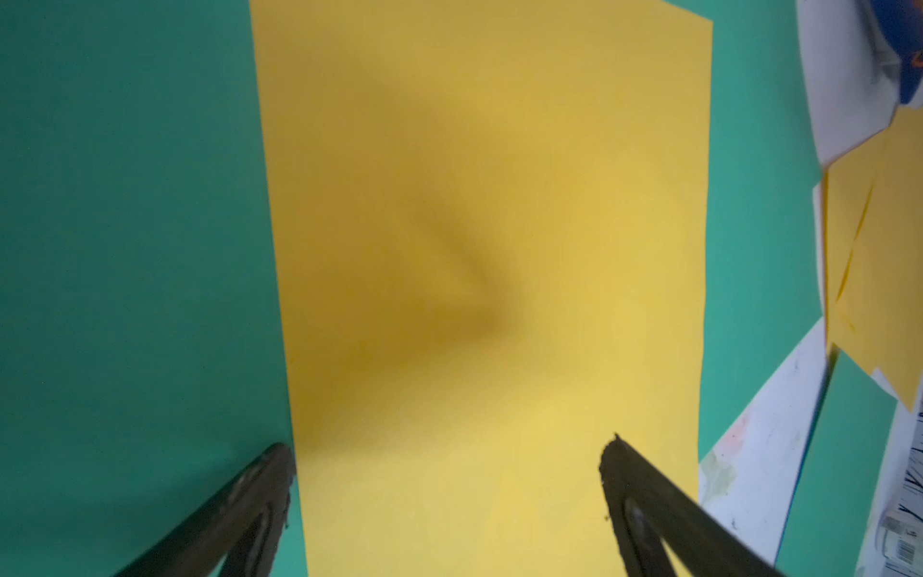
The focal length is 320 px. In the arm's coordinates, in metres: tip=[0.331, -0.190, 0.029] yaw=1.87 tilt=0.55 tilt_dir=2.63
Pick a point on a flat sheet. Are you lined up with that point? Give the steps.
Flat sheet: pixel (479, 149)
Spot straight below the gripper: (427, 425)
Gap right in the image ≈ 0.019 m
Gap up in the image ≈ 0.090 m
Image right, in the arm's axes = (cos(yaw), sin(yaw)) = (cos(1.87), sin(1.87)) = (-0.295, 0.956)
Image up, in the arm's axes = (-sin(yaw), cos(yaw)) = (-0.956, -0.295)
Move = gap right × image right + gap up × image up = 0.019 × (-0.295, 0.956) + 0.090 × (-0.956, -0.295) = (-0.092, -0.008) m
New position = tip + move = (0.331, -0.190) + (-0.092, -0.008) = (0.239, -0.198) m
Length of the move = √((-0.092)² + (-0.008)²) = 0.092 m
Lined up (within 0.02 m)? 0.092 ≥ 0.02, so no
